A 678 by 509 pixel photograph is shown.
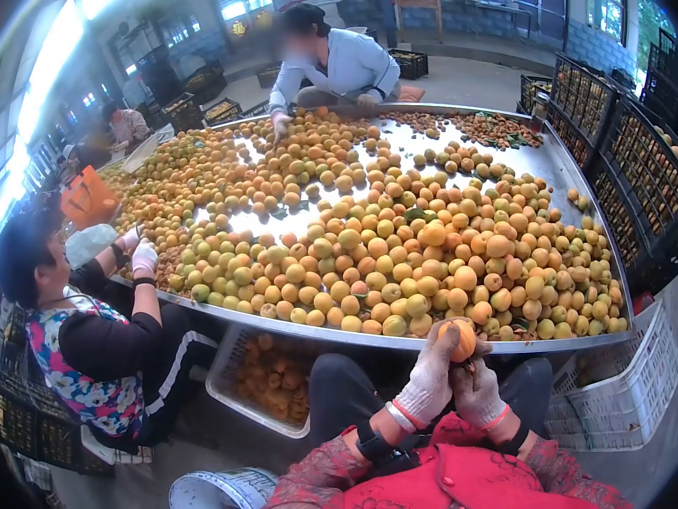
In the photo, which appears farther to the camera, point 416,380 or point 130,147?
point 130,147

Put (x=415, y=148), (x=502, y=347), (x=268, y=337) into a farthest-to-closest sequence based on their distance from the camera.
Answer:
(x=415, y=148) → (x=268, y=337) → (x=502, y=347)

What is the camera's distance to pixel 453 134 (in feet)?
3.024

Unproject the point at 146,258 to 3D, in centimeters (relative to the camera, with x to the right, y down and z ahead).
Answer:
(-57.3, 1.4, 62.2)

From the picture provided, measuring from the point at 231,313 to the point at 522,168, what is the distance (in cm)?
106.6

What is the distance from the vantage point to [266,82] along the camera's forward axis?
2.603 metres

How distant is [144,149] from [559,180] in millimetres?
2289

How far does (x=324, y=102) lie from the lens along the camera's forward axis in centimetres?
125.3

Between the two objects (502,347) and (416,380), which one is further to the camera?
(502,347)

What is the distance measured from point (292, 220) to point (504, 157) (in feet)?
2.719

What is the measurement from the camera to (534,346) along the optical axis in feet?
1.386

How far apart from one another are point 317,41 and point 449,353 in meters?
1.302

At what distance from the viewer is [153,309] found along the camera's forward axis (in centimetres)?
53.4

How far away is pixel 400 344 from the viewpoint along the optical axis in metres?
0.488

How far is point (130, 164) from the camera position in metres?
1.215

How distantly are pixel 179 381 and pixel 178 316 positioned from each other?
21.6 centimetres

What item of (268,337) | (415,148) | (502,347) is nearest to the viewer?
(502,347)

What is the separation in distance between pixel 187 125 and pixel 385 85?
176.2 centimetres

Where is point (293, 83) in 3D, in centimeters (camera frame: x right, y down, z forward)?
(-22.8, -85.3, 108.5)

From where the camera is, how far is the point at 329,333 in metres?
0.534

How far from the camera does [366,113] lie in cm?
109.0

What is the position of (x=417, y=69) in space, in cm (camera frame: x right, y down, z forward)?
(82.1, -195.1, 215.0)
